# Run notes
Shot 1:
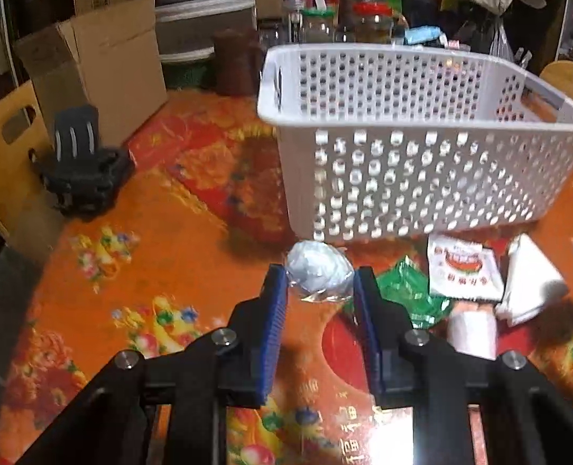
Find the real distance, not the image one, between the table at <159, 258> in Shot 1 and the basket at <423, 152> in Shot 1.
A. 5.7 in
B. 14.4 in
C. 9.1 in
C.

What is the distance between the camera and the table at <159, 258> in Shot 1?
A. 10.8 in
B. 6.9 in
A.

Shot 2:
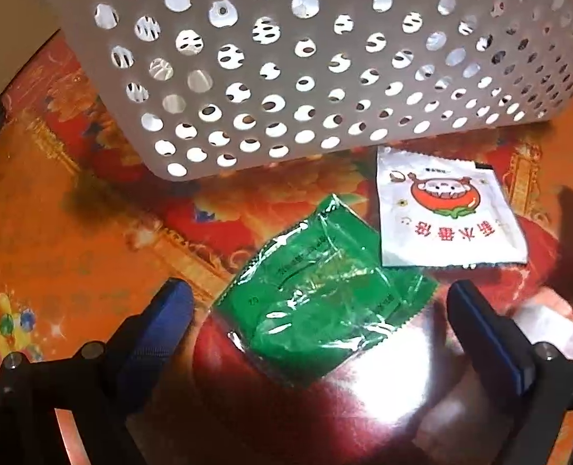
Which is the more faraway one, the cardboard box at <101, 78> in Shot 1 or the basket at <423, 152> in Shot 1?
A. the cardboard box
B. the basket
A.

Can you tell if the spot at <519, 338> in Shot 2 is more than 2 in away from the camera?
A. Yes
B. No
A.

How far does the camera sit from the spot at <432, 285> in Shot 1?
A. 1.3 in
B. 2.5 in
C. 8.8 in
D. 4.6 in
C.

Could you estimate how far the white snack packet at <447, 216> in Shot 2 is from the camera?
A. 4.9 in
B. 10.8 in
A.

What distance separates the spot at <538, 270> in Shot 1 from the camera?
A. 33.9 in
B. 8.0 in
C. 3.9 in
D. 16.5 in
B.

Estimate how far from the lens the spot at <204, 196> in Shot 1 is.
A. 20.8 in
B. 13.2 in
B.

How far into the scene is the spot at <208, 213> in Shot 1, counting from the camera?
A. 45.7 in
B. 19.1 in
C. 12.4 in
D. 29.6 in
C.

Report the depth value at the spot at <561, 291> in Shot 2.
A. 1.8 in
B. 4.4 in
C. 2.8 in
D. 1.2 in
B.

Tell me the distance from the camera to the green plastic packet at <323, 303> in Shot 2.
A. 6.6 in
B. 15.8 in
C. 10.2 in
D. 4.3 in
D.

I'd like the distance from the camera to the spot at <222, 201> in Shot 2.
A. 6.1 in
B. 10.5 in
A.

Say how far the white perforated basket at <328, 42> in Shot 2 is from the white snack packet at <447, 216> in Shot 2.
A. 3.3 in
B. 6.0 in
A.

